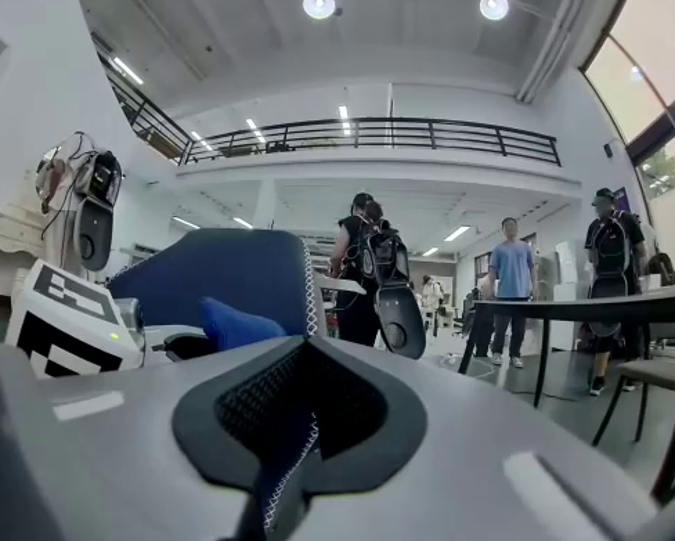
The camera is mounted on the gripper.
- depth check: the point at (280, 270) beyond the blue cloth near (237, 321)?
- yes
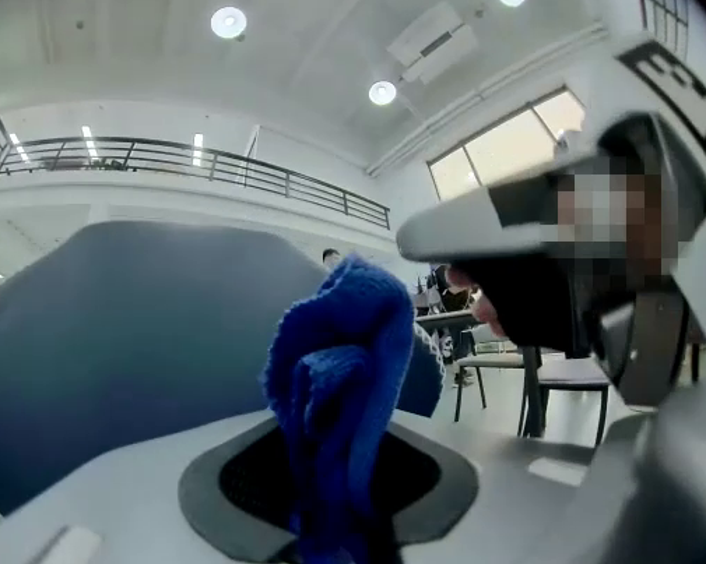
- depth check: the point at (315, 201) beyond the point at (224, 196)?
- yes
